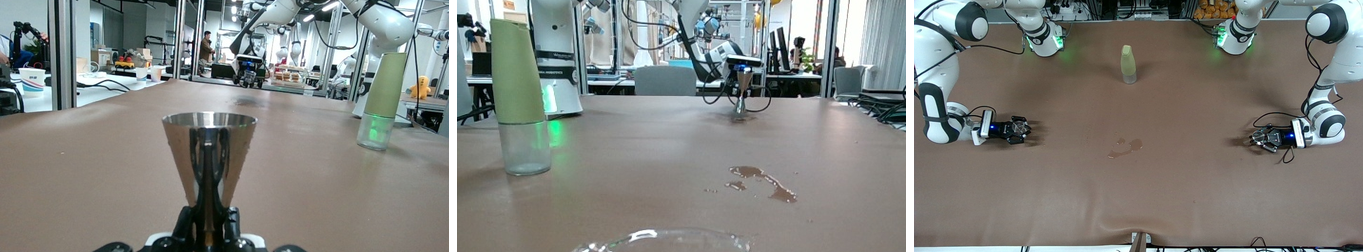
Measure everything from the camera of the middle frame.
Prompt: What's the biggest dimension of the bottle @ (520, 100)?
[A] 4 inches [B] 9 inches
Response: [B]

